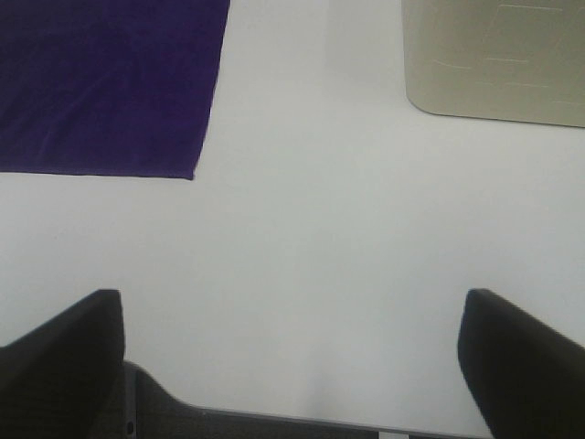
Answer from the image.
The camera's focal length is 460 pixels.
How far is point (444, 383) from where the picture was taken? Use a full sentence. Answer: Point (444, 383) has a depth from the camera of 30.8 centimetres.
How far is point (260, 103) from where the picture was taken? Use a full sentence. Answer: Point (260, 103) has a depth from the camera of 45.4 centimetres.
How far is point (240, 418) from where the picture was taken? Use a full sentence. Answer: Point (240, 418) has a depth from the camera of 30.0 centimetres.
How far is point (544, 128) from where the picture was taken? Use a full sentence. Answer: Point (544, 128) has a depth from the camera of 42.6 centimetres.
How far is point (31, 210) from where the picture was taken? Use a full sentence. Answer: Point (31, 210) has a depth from the camera of 40.0 centimetres.
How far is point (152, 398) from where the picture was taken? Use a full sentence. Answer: Point (152, 398) has a depth from the camera of 30.7 centimetres.
